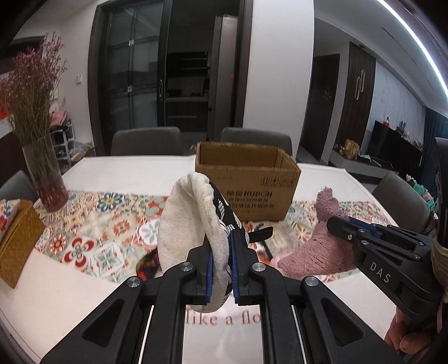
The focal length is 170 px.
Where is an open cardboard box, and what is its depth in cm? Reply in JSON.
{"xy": [246, 185], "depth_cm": 36.0}
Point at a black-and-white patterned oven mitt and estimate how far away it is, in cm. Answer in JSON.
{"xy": [190, 224], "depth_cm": 12.3}
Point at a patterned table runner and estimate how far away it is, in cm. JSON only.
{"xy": [111, 224], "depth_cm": 37.6}
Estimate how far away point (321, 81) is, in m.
2.45
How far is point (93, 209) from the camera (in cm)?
41.4
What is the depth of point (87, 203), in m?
0.43
